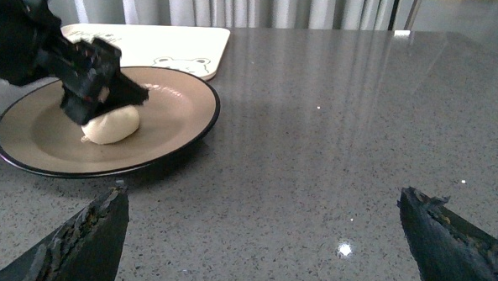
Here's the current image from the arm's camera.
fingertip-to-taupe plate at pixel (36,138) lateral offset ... 19.9 centimetres to the left
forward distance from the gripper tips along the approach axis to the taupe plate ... 19.8 centimetres
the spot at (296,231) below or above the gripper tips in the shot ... below
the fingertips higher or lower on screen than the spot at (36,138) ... lower
